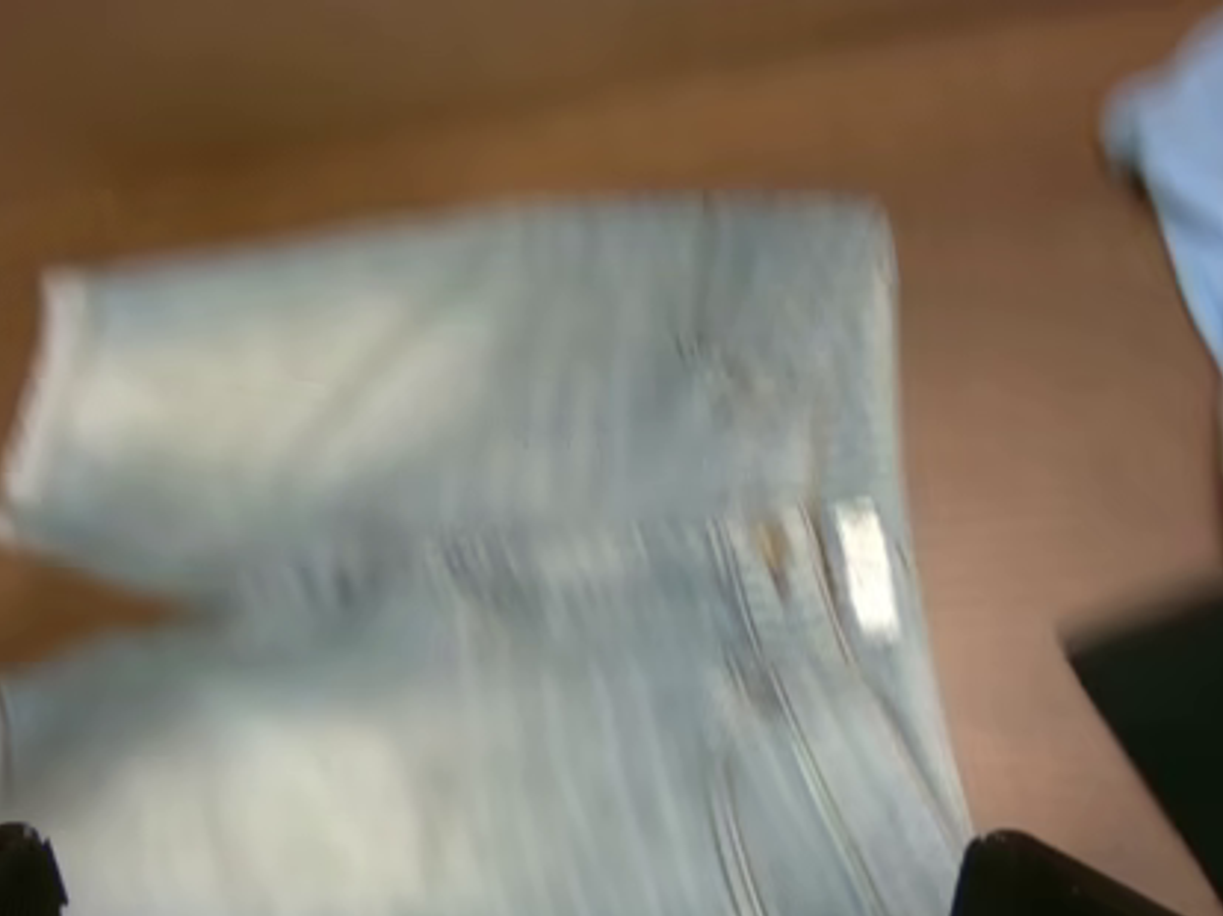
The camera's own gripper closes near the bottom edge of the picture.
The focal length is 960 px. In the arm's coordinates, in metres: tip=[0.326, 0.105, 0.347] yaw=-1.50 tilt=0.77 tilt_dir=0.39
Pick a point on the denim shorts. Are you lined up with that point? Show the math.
Denim shorts: at (509, 796)
Spot straight below the gripper: (744, 836)
Offset right in the image ~ -0.110 m
Offset up in the image ~ 0.018 m
Image right, in the arm's axes = (cos(yaw), sin(yaw)) = (cos(-1.50), sin(-1.50)) = (0.071, -0.997)
Image up, in the arm's axes = (-sin(yaw), cos(yaw)) = (0.997, 0.071)
Move = offset right * image right + offset up * image up = -0.110 * (0.071, -0.997) + 0.018 * (0.997, 0.071) = (0.010, 0.111) m
Goal = tip + move = (0.326, 0.105) + (0.010, 0.111) = (0.336, 0.216) m
Length of the move = sqrt(0.010**2 + 0.111**2) = 0.111 m
Lined up (within 0.02 m)? 0.111 >= 0.02, so no
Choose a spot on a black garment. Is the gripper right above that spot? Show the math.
Black garment: at (1174, 675)
Spot straight below the gripper: (744, 836)
Offset right in the image ~ 0.176 m
Offset up in the image ~ 0.064 m
Image right, in the arm's axes = (cos(yaw), sin(yaw)) = (cos(-1.50), sin(-1.50)) = (0.071, -0.997)
Image up, in the arm's axes = (-sin(yaw), cos(yaw)) = (0.997, 0.071)
Move = offset right * image right + offset up * image up = 0.176 * (0.071, -0.997) + 0.064 * (0.997, 0.071) = (0.076, -0.171) m
Goal = tip + move = (0.326, 0.105) + (0.076, -0.171) = (0.402, -0.066) m
Length of the move = sqrt(0.076**2 + (-0.171)**2) = 0.187 m
Lined up (within 0.02 m)? 0.187 >= 0.02, so no
